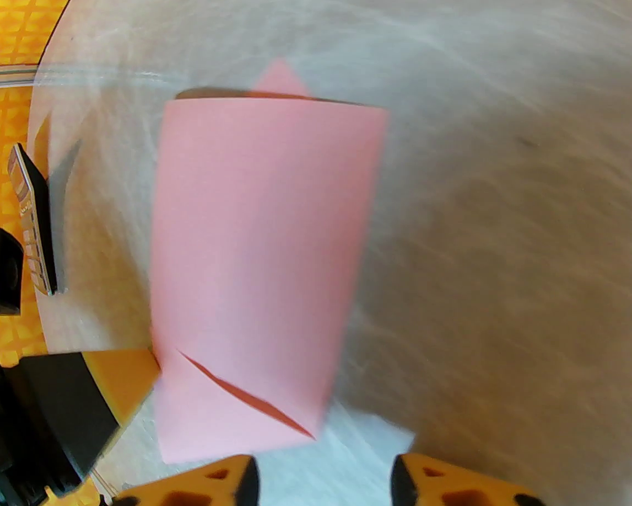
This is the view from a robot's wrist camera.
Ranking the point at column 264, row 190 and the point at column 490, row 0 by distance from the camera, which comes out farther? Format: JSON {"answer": "point at column 264, row 190"}
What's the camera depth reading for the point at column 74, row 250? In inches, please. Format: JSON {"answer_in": 10.0}
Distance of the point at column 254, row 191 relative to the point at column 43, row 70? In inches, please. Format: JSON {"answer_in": 21.2}
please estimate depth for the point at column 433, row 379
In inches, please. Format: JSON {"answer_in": 3.2}
